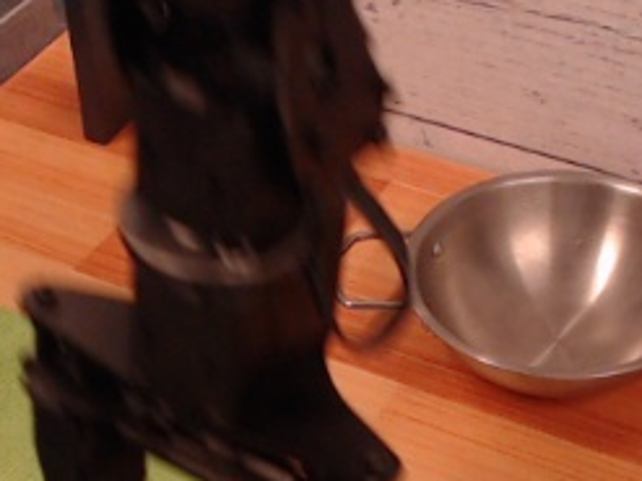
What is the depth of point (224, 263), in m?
0.320
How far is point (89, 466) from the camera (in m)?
0.390
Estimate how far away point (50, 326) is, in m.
0.372
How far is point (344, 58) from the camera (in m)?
0.307
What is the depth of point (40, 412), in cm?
37.9
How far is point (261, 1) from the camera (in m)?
0.279
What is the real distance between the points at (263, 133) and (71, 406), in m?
0.099
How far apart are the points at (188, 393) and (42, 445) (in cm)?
5.5
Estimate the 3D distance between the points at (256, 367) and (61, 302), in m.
0.057
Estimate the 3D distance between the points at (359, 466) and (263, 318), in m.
0.039
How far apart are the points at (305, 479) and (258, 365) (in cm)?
2.8
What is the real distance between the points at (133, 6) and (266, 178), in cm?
4.2
